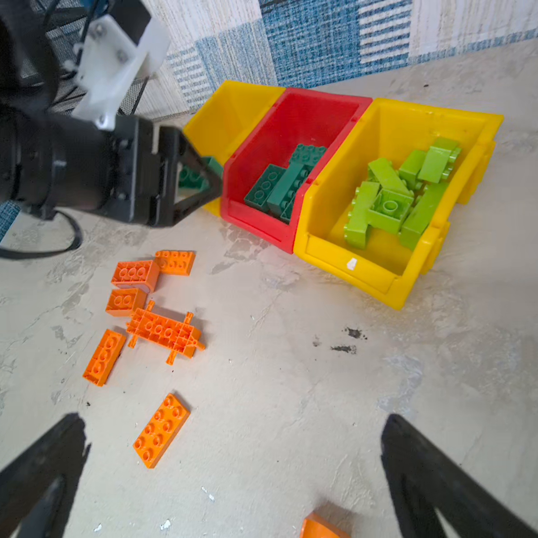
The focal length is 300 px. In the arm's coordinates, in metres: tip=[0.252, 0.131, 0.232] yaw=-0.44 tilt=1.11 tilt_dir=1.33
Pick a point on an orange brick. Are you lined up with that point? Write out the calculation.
Orange brick: pixel (164, 424)
Where the gripper would land if lowered vertically: (325, 470)
Error right in the image: about -0.158 m
Error up in the image: about 0.042 m
Image right, in the arm's axes = (cos(yaw), sin(yaw)) = (cos(-0.44), sin(-0.44)) = (0.905, -0.426)
Image up, in the arm's axes = (-sin(yaw), cos(yaw)) = (0.426, 0.905)
Move = error right * image right + error up * image up = -0.158 * (0.905, -0.426) + 0.042 * (0.426, 0.905) = (-0.125, 0.105) m
Target = tip + move = (0.252, 0.131) + (-0.125, 0.105) = (0.127, 0.236) m
Distance to move = sqrt((-0.125)^2 + 0.105^2) = 0.163 m
Lined up (within 0.02 m)? 0.163 >= 0.02, so no
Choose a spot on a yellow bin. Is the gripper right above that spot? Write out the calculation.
Yellow bin: pixel (397, 127)
Where the gripper would land if lowered vertically: (325, 470)
Error right in the image: about 0.140 m
Error up in the image: about 0.291 m
Image right, in the arm's axes = (cos(yaw), sin(yaw)) = (cos(-0.44), sin(-0.44)) = (0.905, -0.426)
Image up, in the arm's axes = (-sin(yaw), cos(yaw)) = (0.426, 0.905)
Move = error right * image right + error up * image up = 0.140 * (0.905, -0.426) + 0.291 * (0.426, 0.905) = (0.251, 0.204) m
Target = tip + move = (0.252, 0.131) + (0.251, 0.204) = (0.503, 0.335) m
Distance to move = sqrt(0.251^2 + 0.204^2) = 0.323 m
Lined up (within 0.02 m)? 0.323 >= 0.02, so no
